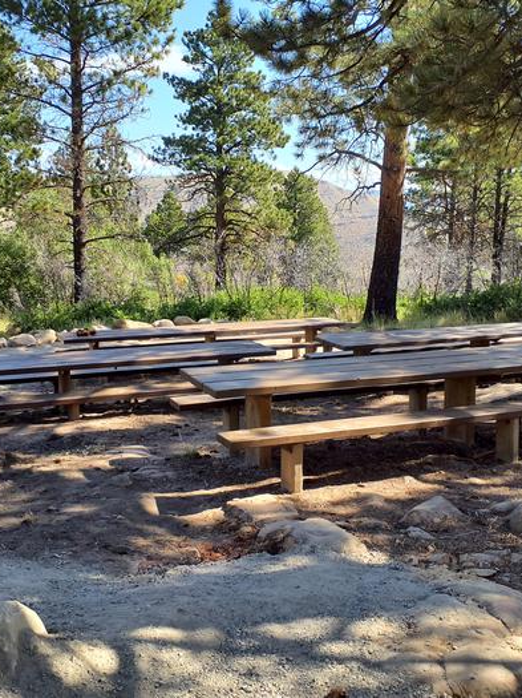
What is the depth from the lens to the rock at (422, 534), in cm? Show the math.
Edges: (406, 532), (435, 538)
Physical size across the view ≈ 14.2 cm
Size in the image = √((435 − 406)² + (538 − 532)²) = 30 px
Focal length ≈ 770 px
Depth = focal length × physical size ÷ size in the image = 770 × 14.2 ÷ 30 = 364.5 cm
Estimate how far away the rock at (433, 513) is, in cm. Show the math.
Edges: (402, 523), (458, 507)
Physical size across the view ≈ 29.2 cm
Size in the image = √((458 − 402)² + (523 − 507)²) = 58 px
Depth = focal length × physical size ÷ size in the image = 770 × 29.2 ÷ 58 = 387.7 cm
